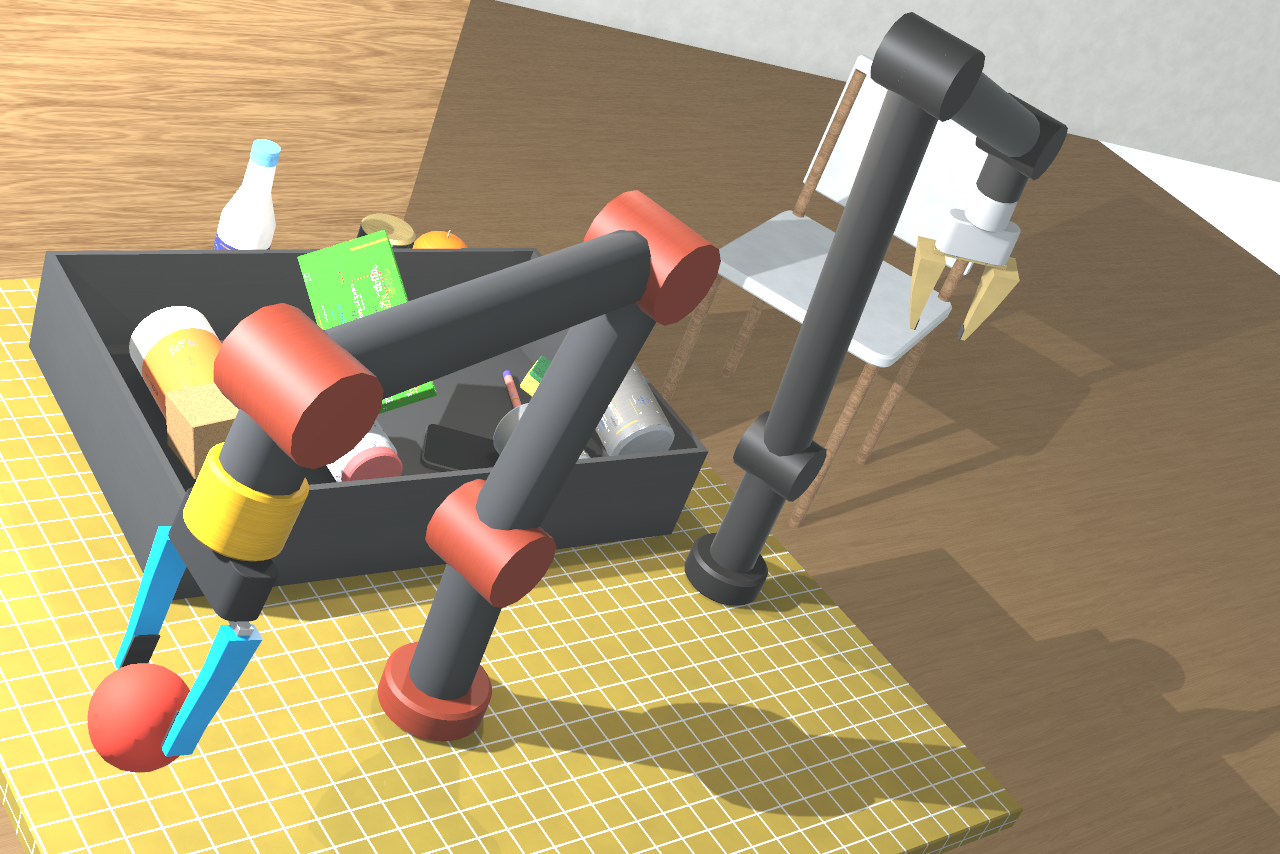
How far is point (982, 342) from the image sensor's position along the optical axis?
4806 millimetres

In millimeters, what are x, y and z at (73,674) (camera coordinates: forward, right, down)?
(1501, -486, 212)

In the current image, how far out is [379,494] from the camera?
1.670 metres

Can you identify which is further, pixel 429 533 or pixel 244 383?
pixel 429 533

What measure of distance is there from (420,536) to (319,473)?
0.162 m

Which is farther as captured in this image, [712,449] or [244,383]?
[712,449]

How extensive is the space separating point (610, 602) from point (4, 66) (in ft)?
3.228

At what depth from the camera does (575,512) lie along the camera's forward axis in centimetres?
184.8

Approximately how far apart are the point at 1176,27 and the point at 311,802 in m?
5.622

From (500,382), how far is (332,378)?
0.971 metres

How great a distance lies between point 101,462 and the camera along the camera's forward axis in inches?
66.82

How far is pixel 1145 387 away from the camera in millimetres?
4928

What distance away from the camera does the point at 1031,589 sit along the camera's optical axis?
3.872 m

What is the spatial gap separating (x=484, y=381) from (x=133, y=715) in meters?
0.899

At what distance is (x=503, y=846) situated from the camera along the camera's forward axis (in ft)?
4.948

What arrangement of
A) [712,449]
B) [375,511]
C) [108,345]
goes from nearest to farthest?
1. [375,511]
2. [108,345]
3. [712,449]

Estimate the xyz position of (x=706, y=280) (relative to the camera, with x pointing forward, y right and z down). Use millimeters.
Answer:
(1421, 54, -119)

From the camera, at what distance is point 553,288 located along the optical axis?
1301mm

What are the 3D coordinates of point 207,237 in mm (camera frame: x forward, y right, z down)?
(2416, -597, -262)

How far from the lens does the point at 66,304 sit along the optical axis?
5.728 feet

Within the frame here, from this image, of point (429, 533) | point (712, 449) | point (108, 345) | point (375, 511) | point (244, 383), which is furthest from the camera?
point (712, 449)

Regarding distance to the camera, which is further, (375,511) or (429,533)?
(375,511)

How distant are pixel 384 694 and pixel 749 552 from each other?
0.467 metres
